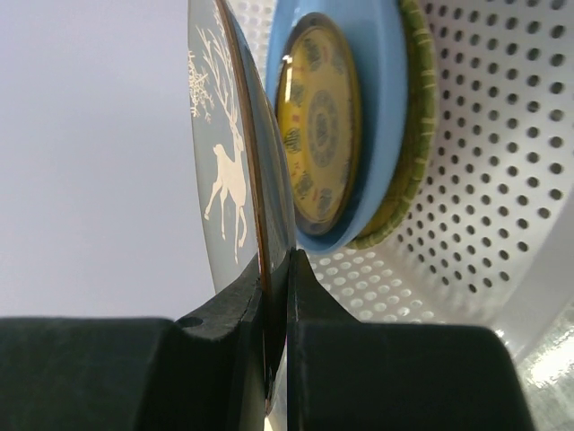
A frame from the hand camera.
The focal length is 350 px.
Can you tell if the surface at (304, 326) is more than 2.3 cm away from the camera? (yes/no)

Yes

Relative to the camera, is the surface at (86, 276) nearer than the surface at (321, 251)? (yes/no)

No

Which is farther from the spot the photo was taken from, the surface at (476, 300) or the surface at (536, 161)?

The surface at (476, 300)

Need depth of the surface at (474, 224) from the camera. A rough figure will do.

21 cm

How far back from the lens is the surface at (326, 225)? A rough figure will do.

24 cm

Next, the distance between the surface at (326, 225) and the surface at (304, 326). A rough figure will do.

21 cm

